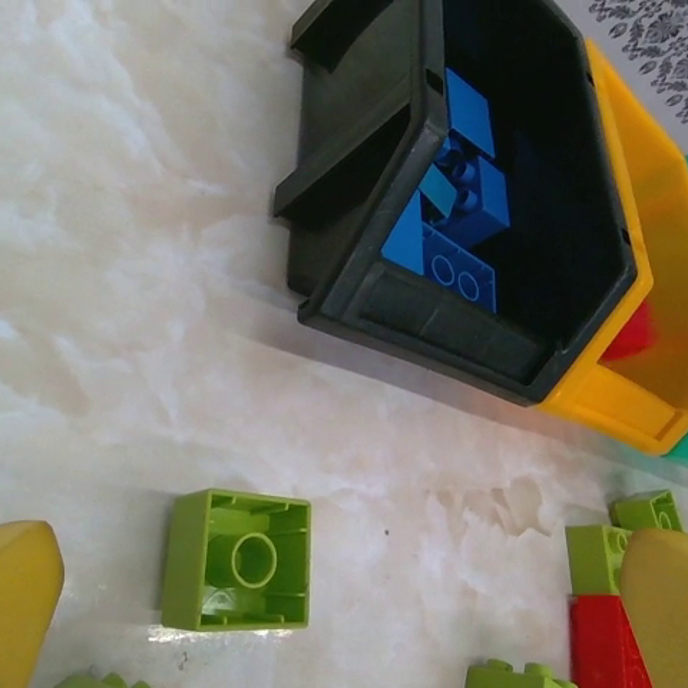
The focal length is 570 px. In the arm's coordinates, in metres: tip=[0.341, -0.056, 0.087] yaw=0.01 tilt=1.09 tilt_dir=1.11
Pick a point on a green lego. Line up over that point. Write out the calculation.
Green lego: pixel (238, 548)
Going straight down, the gripper lands at: (181, 573)
Gap right in the picture ≈ 0.017 m
Gap up in the picture ≈ 0.008 m
Picture right, in the arm's axes = (cos(yaw), sin(yaw)) = (cos(0.01), sin(0.01)) = (1.000, 0.010)
Picture up, in the arm's axes = (-sin(yaw), cos(yaw)) = (-0.010, 1.000)
Move = gap right × picture right + gap up × picture up = 0.017 × (1.000, 0.010) + 0.008 × (-0.010, 1.000) = (0.017, 0.008) m
Target = tip + move = (0.341, -0.056) + (0.017, 0.008) = (0.358, -0.048) m
Length of the move = √(0.017² + 0.008²) = 0.019 m
Lined up already (within 0.02 m)? 0.019 < 0.02, so yes
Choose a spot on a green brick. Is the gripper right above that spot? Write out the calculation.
Green brick: pixel (652, 509)
Going straight down, the gripper lands at: (181, 573)
Gap right in the picture ≈ 0.255 m
Gap up in the picture ≈ 0.045 m
Picture right, in the arm's axes = (cos(yaw), sin(yaw)) = (cos(0.01), sin(0.01)) = (1.000, 0.010)
Picture up, in the arm's axes = (-sin(yaw), cos(yaw)) = (-0.010, 1.000)
Move = gap right × picture right + gap up × picture up = 0.255 × (1.000, 0.010) + 0.045 × (-0.010, 1.000) = (0.255, 0.048) m
Target = tip + move = (0.341, -0.056) + (0.255, 0.048) = (0.596, -0.008) m
Length of the move = √(0.255² + 0.048²) = 0.259 m
Lined up (within 0.02 m)? 0.259 ≥ 0.02, so no
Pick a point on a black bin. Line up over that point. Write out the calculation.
Black bin: pixel (376, 125)
Going straight down, the gripper lands at: (181, 573)
Gap right in the picture ≈ 0.020 m
Gap up in the picture ≈ 0.121 m
Picture right, in the arm's axes = (cos(yaw), sin(yaw)) = (cos(0.01), sin(0.01)) = (1.000, 0.010)
Picture up, in the arm's axes = (-sin(yaw), cos(yaw)) = (-0.010, 1.000)
Move = gap right × picture right + gap up × picture up = 0.020 × (1.000, 0.010) + 0.121 × (-0.010, 1.000) = (0.019, 0.121) m
Target = tip + move = (0.341, -0.056) + (0.019, 0.121) = (0.360, 0.065) m
Length of the move = √(0.019² + 0.121²) = 0.122 m
Lined up already (within 0.02 m)? 0.122 ≥ 0.02, so no
